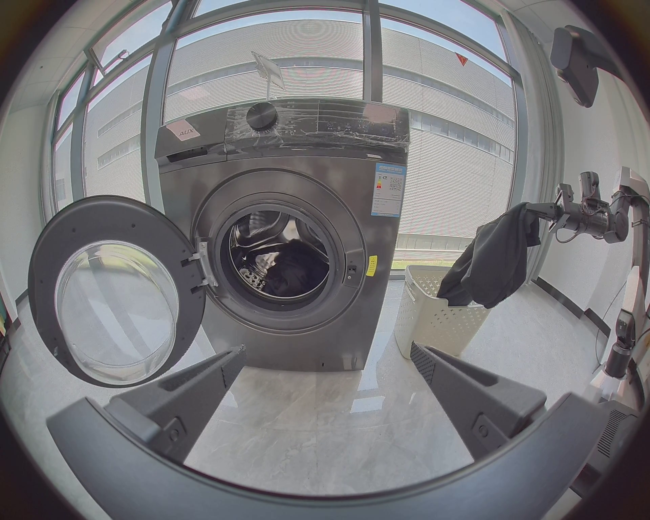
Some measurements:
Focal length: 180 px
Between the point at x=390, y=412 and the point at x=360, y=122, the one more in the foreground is the point at x=360, y=122.
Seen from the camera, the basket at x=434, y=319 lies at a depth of 0.54 m.
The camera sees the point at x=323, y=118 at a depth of 0.28 m.
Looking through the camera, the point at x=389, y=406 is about 0.48 m away.
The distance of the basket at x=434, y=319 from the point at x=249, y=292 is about 0.63 m.
